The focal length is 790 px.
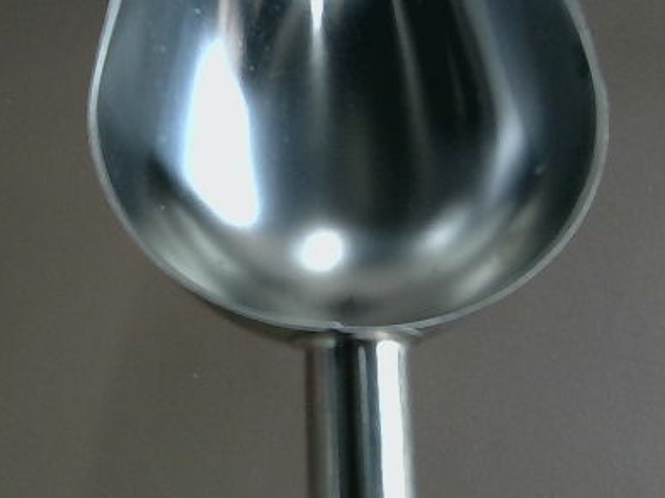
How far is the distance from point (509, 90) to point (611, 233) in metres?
0.162

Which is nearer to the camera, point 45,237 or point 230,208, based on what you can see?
point 230,208

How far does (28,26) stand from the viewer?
31.5 centimetres

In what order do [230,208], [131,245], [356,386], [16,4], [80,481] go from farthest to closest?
[16,4], [131,245], [80,481], [230,208], [356,386]

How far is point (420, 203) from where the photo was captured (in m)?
0.148

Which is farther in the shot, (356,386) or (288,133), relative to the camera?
(288,133)

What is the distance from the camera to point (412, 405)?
0.929 ft

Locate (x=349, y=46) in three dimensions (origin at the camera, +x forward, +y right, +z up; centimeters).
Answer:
(15.4, 0.3, 4.0)

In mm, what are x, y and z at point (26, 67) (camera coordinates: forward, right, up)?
(311, -124, 74)

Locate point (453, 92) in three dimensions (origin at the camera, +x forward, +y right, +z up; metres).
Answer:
(0.153, 0.023, 0.030)

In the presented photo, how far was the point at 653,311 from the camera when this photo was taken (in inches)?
11.56

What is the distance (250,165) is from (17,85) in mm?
204

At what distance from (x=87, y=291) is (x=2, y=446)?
0.062m

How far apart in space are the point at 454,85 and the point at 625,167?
0.177 m

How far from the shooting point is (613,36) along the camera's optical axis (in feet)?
1.048

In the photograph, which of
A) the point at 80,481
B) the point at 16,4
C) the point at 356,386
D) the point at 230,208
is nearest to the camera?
the point at 356,386

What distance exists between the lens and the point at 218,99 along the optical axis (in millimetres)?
148

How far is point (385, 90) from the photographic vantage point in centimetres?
15.2

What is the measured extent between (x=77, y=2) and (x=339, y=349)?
260 millimetres

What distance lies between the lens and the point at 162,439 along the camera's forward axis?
278mm

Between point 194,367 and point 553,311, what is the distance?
0.435 feet

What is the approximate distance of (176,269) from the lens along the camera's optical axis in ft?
0.442

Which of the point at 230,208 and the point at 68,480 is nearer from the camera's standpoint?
the point at 230,208
